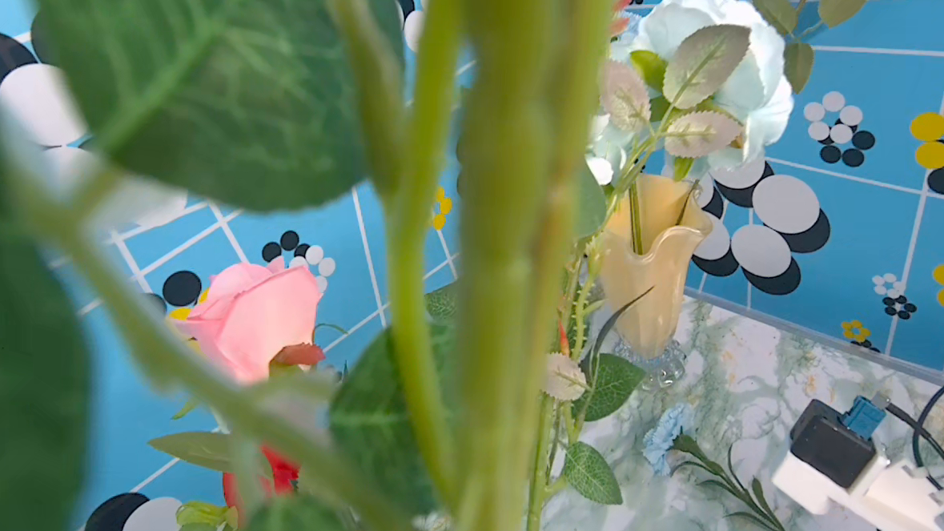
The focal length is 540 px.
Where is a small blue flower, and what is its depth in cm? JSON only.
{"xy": [676, 418], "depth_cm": 57.0}
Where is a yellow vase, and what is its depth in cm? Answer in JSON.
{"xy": [681, 224], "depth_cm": 54.7}
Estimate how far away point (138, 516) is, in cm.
53.2
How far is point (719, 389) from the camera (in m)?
0.648
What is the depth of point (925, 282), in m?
0.610
